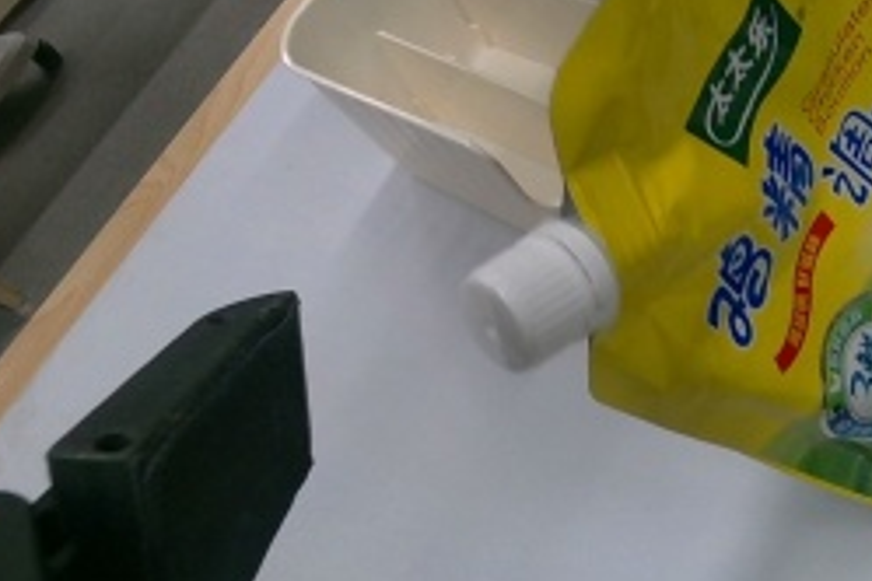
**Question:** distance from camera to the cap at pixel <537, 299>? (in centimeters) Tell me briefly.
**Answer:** The cap at pixel <537, 299> lies at roughly 12.1 cm from the camera.

